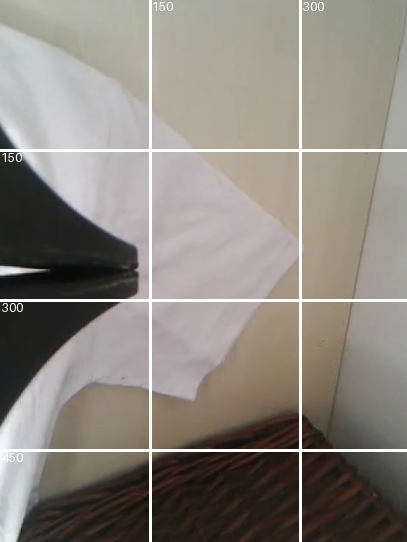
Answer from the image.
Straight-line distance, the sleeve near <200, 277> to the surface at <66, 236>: 274 mm.
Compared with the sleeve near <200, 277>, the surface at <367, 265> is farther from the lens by 67 mm.
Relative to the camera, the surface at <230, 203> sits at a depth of 346 mm.
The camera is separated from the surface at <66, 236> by 81 mm.
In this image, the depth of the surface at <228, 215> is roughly 348 mm.
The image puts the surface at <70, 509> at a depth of 337 mm.
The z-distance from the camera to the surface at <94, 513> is 330 mm.
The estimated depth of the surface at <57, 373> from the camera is 326 mm.
